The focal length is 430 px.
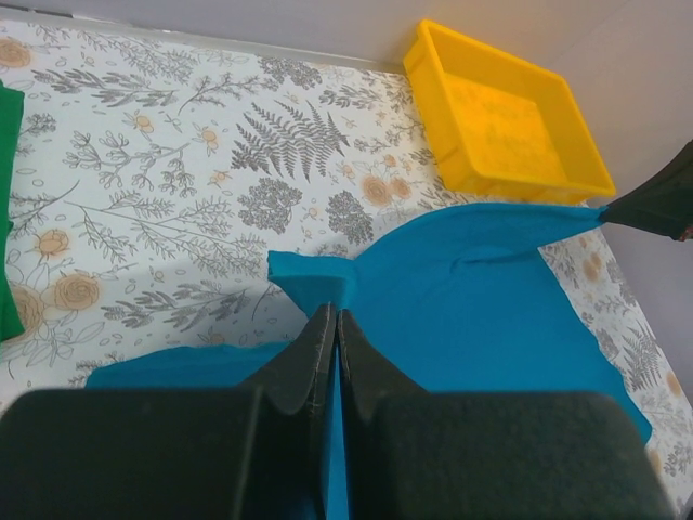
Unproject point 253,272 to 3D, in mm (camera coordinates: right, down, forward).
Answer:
(-73, 7, 371)

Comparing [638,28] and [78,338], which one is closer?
[78,338]

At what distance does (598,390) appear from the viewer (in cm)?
57.4

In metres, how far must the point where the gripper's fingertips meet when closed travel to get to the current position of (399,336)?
0.287

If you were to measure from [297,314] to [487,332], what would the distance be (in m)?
0.248

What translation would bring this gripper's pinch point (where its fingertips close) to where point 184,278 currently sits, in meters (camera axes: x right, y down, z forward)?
(-0.120, -0.006, 0.187)

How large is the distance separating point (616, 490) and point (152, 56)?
467 mm

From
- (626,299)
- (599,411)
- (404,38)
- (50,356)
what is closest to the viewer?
(599,411)

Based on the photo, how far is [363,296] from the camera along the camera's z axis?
16.39 inches

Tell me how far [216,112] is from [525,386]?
0.459 metres

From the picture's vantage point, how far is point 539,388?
51.4cm

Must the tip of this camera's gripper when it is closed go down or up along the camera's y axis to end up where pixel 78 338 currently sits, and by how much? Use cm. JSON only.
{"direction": "down", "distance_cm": 3.2}

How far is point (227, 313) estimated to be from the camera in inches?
13.58

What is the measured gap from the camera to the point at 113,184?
1.096 ft

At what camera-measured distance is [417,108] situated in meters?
0.597

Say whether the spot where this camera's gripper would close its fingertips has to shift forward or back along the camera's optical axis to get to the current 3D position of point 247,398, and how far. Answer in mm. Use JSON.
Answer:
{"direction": "back", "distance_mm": 116}

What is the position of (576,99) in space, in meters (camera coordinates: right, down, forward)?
(0.454, -0.313, 0.799)

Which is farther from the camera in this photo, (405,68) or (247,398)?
(405,68)

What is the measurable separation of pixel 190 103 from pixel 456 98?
1.408 ft

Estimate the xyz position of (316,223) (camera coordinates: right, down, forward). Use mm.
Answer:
(-21, -40, 427)

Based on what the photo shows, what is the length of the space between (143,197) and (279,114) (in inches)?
7.17

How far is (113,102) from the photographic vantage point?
0.359m

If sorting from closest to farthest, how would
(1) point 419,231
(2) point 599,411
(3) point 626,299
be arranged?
(2) point 599,411 < (1) point 419,231 < (3) point 626,299

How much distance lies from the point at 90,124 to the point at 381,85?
1.219 ft

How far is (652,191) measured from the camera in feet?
1.609

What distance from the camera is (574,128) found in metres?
0.752
